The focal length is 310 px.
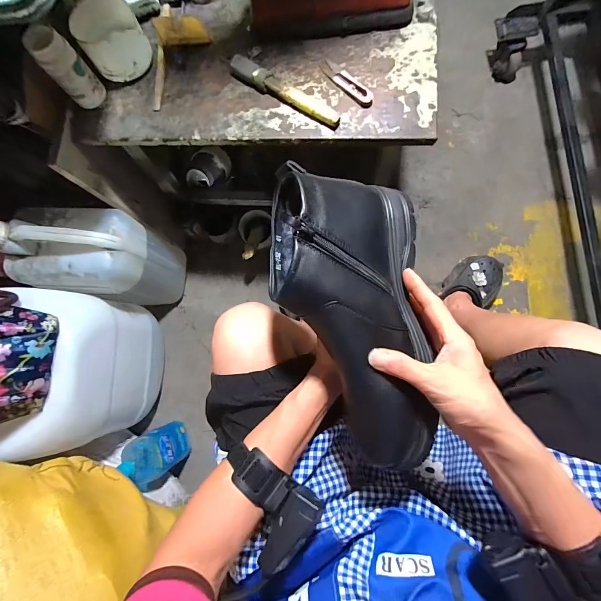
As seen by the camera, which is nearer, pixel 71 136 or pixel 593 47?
pixel 71 136

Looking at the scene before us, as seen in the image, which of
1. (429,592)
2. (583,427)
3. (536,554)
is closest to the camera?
(536,554)

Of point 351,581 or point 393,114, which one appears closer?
point 351,581

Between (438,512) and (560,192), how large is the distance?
831 mm

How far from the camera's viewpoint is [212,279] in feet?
2.675

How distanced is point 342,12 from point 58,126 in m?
0.438

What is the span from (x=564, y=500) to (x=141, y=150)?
70.3cm

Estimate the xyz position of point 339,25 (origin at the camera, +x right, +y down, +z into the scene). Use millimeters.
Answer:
(56, -389, 446)

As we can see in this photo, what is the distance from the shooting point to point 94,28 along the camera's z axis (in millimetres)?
438

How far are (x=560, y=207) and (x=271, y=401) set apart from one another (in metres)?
0.876

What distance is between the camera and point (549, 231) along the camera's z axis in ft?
2.557

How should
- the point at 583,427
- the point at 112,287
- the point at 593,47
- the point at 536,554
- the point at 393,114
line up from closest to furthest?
the point at 536,554
the point at 583,427
the point at 393,114
the point at 112,287
the point at 593,47

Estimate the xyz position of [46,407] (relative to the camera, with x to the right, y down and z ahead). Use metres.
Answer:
(-0.398, 0.167, 0.493)

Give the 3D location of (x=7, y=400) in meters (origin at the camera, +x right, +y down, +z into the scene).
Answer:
(-0.411, 0.141, 0.441)

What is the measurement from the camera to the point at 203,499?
29.1 cm

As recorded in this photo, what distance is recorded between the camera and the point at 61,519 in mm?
393

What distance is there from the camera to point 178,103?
0.477 metres

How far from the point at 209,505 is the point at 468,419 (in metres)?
0.239

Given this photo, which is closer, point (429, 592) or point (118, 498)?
point (429, 592)

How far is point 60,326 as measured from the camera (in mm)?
507

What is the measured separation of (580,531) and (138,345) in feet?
2.303

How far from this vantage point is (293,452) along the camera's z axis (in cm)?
31.5

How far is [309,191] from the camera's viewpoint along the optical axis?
0.874 feet
